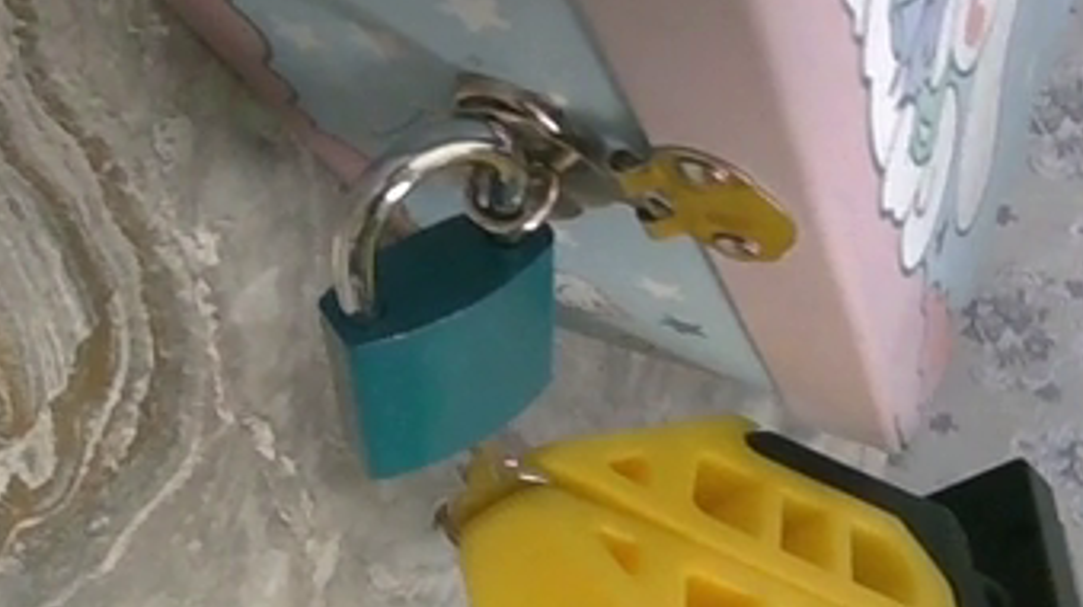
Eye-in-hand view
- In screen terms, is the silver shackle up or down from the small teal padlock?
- Up.
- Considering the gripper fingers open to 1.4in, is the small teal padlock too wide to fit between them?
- No.
